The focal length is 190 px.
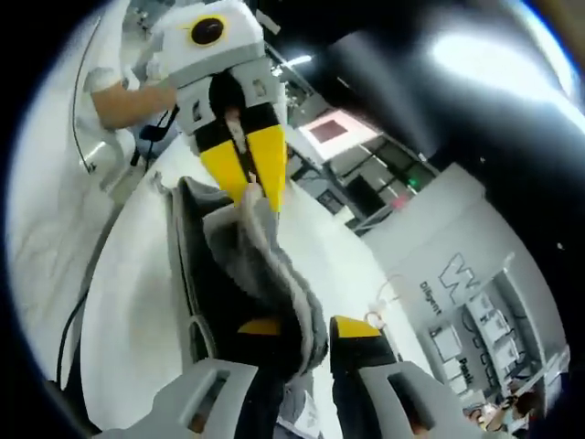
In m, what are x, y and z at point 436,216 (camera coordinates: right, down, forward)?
(1.861, -0.152, 2.274)

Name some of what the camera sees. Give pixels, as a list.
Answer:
- white counter (128, 311)
- towel (260, 274)

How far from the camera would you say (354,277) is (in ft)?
1.966

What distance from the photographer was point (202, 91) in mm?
100

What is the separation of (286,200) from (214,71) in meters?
0.470

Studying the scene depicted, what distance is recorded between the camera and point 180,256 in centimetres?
17.9

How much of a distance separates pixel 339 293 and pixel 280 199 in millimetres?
394

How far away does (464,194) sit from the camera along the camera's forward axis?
204.9 cm

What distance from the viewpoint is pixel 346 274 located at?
561mm

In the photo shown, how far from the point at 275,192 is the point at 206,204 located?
166 millimetres

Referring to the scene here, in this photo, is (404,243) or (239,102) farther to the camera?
(404,243)

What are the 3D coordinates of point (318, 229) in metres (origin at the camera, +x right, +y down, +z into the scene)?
(0.046, 0.007, 0.633)

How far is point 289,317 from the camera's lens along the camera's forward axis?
0.092m

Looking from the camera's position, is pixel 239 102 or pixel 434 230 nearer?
pixel 239 102

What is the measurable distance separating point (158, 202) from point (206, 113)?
0.514 feet

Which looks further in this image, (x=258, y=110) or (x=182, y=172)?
(x=182, y=172)

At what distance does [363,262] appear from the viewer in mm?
836

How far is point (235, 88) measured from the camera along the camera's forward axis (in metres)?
0.110
